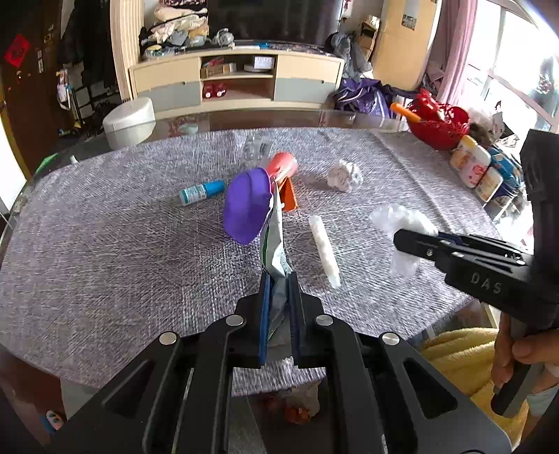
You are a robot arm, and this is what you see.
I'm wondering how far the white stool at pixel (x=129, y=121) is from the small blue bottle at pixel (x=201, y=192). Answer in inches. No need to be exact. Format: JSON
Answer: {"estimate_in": 40}
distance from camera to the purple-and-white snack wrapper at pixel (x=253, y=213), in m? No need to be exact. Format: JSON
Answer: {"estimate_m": 0.19}
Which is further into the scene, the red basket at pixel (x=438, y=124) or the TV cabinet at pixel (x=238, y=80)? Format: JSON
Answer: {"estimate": "TV cabinet"}
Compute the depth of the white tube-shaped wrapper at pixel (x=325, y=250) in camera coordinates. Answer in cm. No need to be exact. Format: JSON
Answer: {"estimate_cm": 21}
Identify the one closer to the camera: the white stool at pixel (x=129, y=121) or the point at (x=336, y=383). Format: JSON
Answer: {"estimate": "point at (x=336, y=383)"}
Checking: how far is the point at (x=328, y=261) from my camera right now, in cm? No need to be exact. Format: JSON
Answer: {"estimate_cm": 20}
